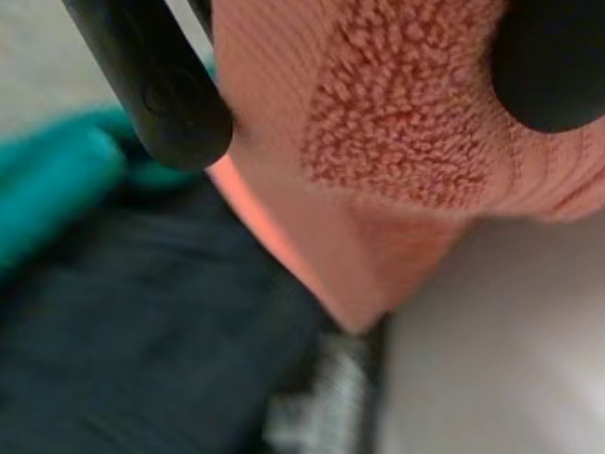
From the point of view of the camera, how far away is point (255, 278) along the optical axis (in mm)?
330

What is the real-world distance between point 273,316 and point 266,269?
1.69 inches

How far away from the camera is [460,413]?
261 mm

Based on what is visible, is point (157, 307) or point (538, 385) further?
point (157, 307)

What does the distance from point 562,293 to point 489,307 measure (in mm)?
30

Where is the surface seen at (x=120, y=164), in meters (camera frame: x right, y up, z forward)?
(-0.078, 0.028, 0.319)

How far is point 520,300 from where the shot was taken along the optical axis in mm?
277

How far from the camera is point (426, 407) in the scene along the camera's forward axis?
27.1 cm

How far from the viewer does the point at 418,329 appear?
297 mm

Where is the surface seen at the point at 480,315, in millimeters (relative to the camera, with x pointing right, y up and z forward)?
(71, -35, 284)

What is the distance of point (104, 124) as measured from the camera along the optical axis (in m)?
0.335

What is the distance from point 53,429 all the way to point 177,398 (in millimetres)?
41

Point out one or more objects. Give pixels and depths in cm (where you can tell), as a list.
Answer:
- orange towel (396,60)
- dark garment (33,424): 25.9 cm

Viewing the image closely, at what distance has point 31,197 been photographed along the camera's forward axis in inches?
11.90

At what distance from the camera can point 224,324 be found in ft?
1.040

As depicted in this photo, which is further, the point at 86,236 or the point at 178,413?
the point at 86,236

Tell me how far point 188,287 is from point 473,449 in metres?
0.142
